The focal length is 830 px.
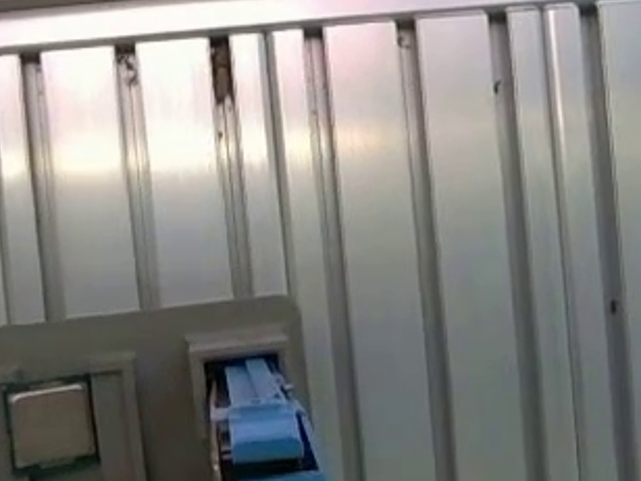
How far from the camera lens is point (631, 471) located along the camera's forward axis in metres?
0.38

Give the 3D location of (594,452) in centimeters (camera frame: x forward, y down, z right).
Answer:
(37.1, 9.3, 11.9)

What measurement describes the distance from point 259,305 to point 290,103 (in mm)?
87

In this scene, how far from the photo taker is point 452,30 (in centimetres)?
36.5

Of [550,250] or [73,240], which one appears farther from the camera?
[550,250]

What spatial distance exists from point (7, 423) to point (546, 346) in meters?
0.23

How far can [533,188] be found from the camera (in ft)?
1.21

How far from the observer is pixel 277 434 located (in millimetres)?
188

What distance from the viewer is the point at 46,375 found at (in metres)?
0.33

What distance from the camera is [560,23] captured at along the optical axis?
0.37 meters

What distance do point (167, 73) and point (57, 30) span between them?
0.05 meters

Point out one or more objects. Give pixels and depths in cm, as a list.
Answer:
- small square chip (50, 425): 32.0 cm

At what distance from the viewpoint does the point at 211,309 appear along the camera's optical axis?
0.34 metres

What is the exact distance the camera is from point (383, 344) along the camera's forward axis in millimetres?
358

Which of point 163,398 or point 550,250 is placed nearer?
point 163,398

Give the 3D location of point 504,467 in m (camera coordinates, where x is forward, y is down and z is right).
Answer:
(0.365, 0.099, 0.079)
